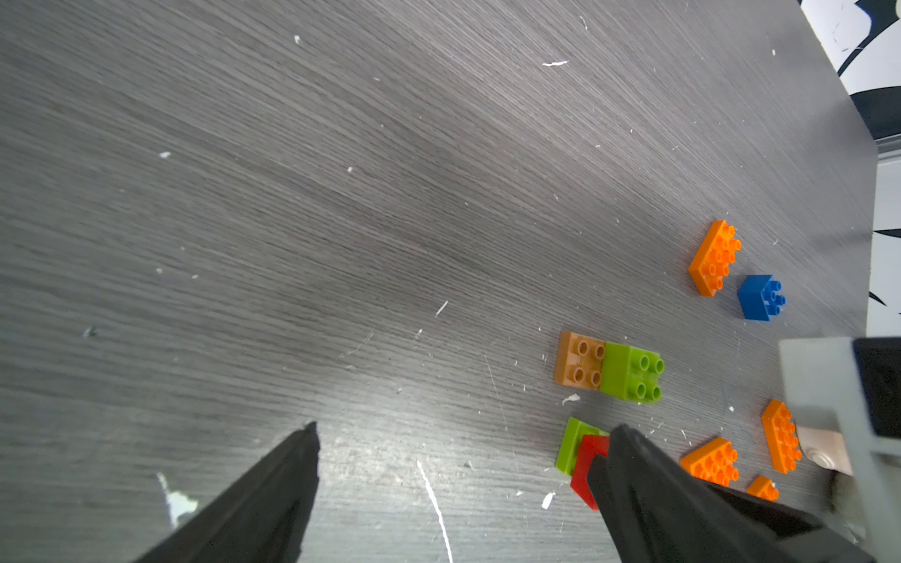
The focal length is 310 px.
Operator: Which way should the wrist camera pan, left or right, to bring the green square brick near 633,366 to the middle of the image?
Robot: Right.
Operator: A laser rangefinder at the camera fires one pulse that strikes both the green square brick near 633,366 and the blue brick near 761,300. Does the reflection off the green square brick near 633,366 come back earlier?
Robot: Yes.
Operator: Suppose a half-photo thumbnail must exclude the green square brick near 633,366. Which half, right or left, should it show?
Robot: Left.
Operator: Splitting the image down the middle, would the left piece hold more or less of the blue brick near 761,300 than the right piece?
Robot: Less.
